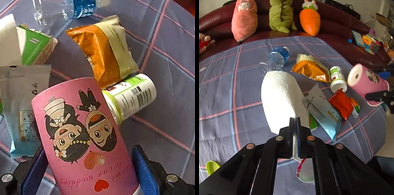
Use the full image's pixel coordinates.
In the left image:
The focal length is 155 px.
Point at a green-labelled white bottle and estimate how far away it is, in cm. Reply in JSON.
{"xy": [130, 98], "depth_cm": 20.4}
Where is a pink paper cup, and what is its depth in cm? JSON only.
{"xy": [85, 143], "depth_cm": 8.3}
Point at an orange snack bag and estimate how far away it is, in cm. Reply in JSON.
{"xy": [105, 50], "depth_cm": 22.4}
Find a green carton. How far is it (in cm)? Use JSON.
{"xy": [35, 48], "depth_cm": 22.1}
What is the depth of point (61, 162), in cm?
8.4
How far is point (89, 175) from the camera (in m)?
0.078
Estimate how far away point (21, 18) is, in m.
0.270
